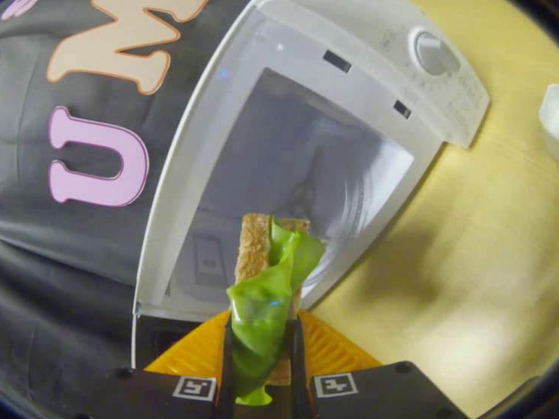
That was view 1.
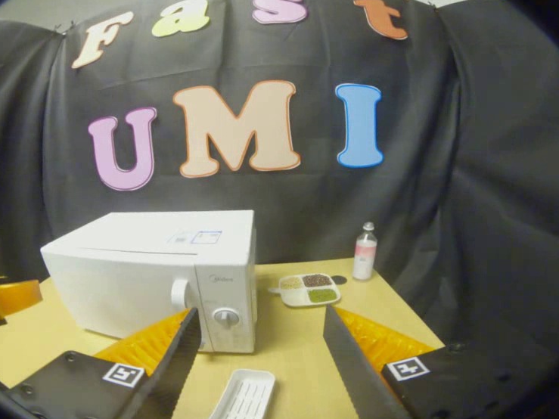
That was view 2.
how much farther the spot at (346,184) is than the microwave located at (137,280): 40.2 centimetres
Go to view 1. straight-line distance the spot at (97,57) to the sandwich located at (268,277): 56.9 centimetres
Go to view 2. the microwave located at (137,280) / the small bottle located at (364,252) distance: 54.0 centimetres
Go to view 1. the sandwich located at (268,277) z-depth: 11.1 centimetres
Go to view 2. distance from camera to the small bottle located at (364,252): 61.3 centimetres
